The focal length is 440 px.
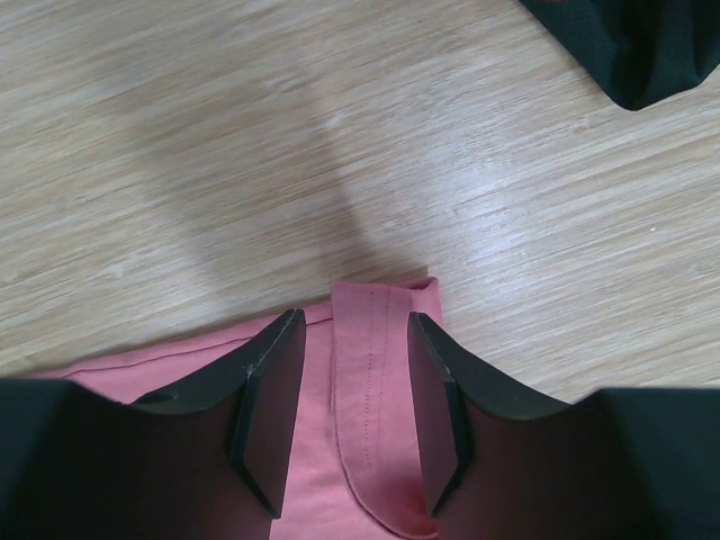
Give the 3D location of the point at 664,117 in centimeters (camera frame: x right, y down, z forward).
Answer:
(10.9, -5.5, 15.7)

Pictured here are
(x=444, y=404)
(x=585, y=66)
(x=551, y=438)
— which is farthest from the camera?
(x=585, y=66)

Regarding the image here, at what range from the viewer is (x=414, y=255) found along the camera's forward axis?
16.9 centimetres

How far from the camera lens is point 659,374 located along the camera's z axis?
7.76 inches

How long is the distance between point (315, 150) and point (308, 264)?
0.04 meters

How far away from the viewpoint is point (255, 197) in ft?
0.52

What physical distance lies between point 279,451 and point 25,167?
5.13 inches

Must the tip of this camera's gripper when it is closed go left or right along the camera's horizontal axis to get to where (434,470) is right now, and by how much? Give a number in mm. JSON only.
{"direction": "right", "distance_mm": 19}

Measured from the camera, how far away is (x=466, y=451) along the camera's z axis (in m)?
0.07

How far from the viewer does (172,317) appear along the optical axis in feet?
0.56

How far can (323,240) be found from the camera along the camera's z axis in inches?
6.47

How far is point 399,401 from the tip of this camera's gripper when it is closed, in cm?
5.5

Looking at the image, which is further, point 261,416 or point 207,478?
point 261,416

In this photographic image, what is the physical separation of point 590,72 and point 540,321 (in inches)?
3.74

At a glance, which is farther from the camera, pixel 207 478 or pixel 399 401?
pixel 399 401

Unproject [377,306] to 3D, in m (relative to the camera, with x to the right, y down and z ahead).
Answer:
(0.006, 0.014, 0.170)

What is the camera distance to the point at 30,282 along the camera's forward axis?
0.16 metres

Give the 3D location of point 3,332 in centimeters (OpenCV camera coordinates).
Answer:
(-13.9, 2.4, 16.9)

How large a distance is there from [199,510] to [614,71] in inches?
6.37

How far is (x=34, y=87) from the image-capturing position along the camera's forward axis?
140 mm

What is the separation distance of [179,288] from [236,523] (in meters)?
0.11

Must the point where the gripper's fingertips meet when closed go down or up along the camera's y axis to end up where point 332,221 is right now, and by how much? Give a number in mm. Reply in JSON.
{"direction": "up", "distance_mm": 36}

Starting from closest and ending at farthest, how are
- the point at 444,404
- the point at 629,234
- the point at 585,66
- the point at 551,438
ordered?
the point at 551,438, the point at 444,404, the point at 585,66, the point at 629,234

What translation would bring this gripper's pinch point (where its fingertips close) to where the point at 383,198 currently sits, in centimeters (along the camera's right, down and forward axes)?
(1.1, -4.4, 1.1)

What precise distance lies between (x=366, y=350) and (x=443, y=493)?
0.303 ft

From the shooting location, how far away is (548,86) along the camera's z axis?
15.1 centimetres
